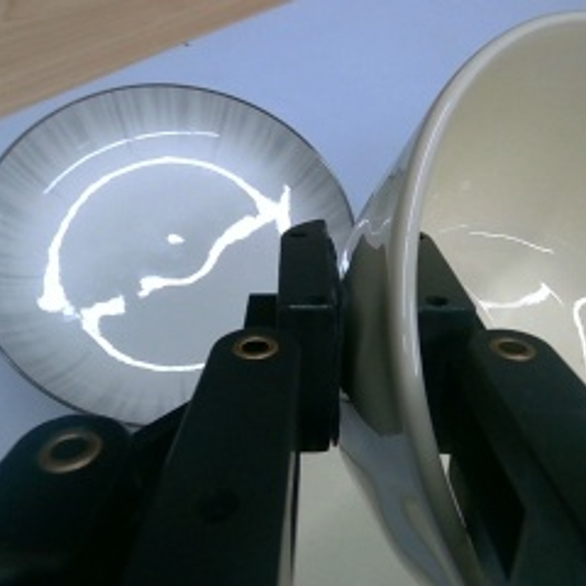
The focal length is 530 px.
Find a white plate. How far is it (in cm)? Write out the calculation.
Pixel: (128, 245)
Edge pixels: (10, 358), (263, 110)
Apparent size = √((263 − 10)² + (358 − 110)²) = 354 px
Actual size ≈ 17.7 cm
Distance from the camera = focal length × actual size ÷ apparent size = 530 × 17.7 ÷ 354 = 26.5 cm
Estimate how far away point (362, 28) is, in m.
0.376
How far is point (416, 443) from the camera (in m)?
0.075
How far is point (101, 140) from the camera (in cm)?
27.9
